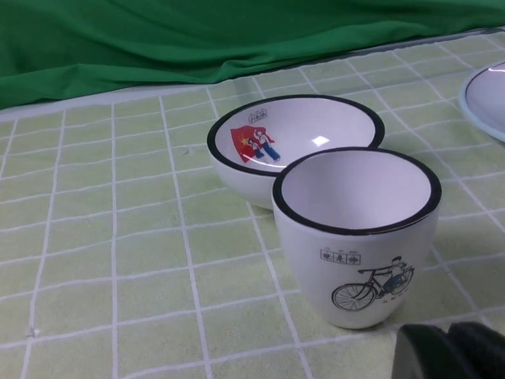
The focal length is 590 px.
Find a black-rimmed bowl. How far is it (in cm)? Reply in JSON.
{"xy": [295, 134], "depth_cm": 42.8}
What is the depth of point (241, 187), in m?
0.370
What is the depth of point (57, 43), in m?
0.608
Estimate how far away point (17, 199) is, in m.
0.461
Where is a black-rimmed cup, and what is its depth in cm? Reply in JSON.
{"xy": [357, 238], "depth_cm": 24.9}
